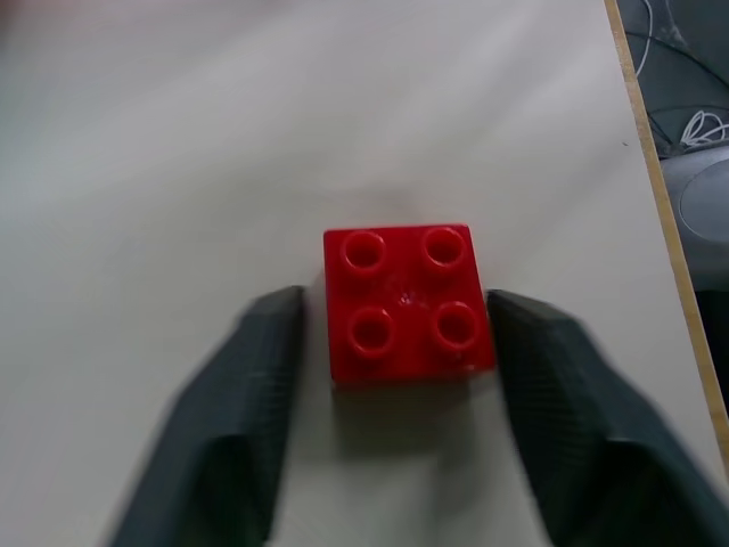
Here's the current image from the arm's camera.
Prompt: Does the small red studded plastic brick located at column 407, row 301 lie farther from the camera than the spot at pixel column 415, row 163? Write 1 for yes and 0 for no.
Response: 0

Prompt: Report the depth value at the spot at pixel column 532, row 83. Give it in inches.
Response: 5.7 in

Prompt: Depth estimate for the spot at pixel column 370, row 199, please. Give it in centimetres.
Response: 12.3 cm

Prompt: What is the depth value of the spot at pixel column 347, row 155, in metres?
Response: 0.130 m

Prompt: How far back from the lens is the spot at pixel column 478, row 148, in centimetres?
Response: 13.3 cm

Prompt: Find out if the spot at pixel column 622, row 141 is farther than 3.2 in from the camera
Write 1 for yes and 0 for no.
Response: 1

